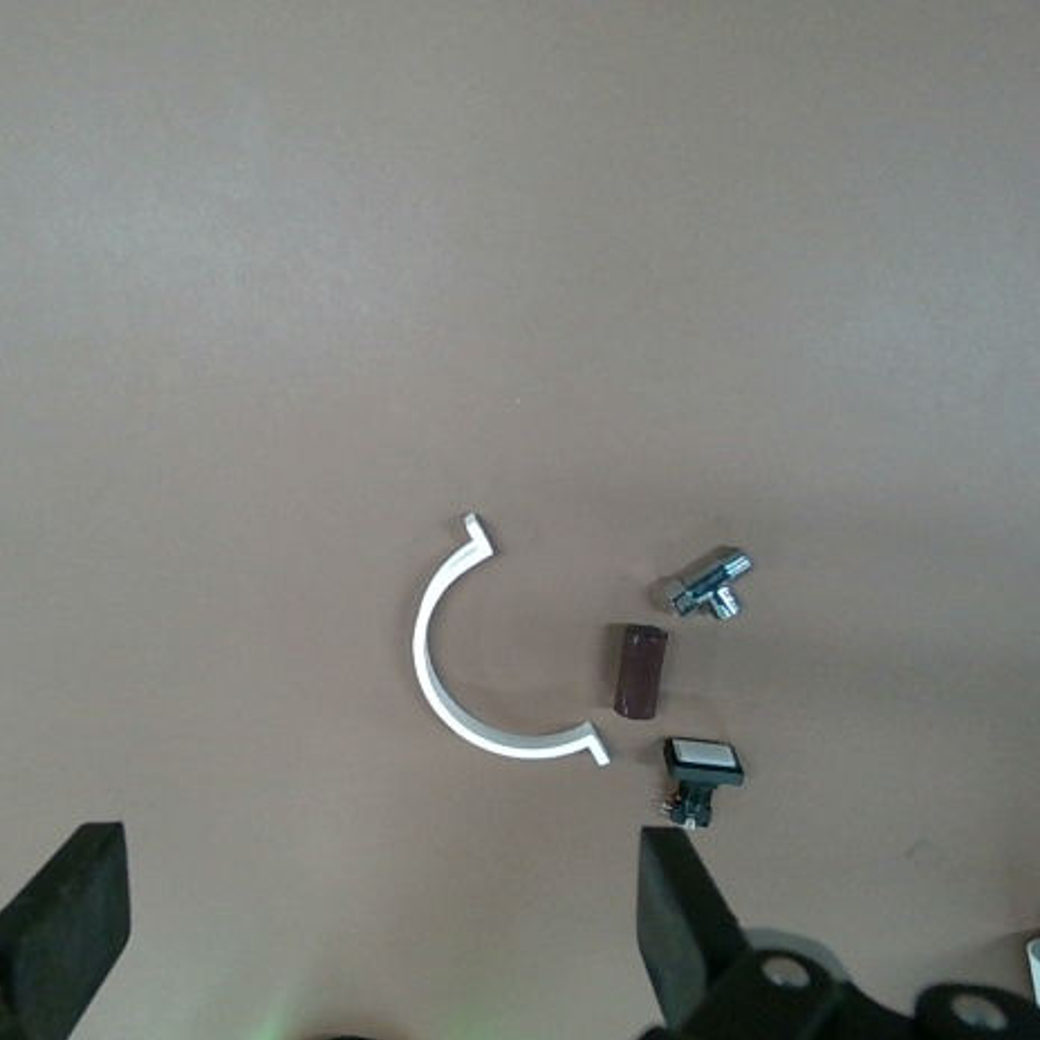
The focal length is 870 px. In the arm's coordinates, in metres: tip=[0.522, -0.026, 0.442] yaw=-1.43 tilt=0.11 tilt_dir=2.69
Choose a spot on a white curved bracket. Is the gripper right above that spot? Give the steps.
White curved bracket: pixel (478, 550)
Going straight down, the gripper lands at: (461, 522)
Gap right in the picture ≈ 0.012 m
Gap up in the picture ≈ -0.017 m
Picture right, in the arm's axes = (cos(yaw), sin(yaw)) = (cos(-1.43), sin(-1.43)) = (0.140, -0.990)
Picture up, in the arm's axes = (-sin(yaw), cos(yaw)) = (0.990, 0.140)
Move = gap right × picture right + gap up × picture up = 0.012 × (0.140, -0.990) + (-0.017) × (0.990, 0.140) = (-0.015, -0.014) m
Target = tip + move = (0.522, -0.026) + (-0.015, -0.014) = (0.507, -0.040) m
Length of the move = √((-0.015)² + (-0.014)²) = 0.021 m
Lined up (within 0.02 m)? 0.021 ≥ 0.02, so no
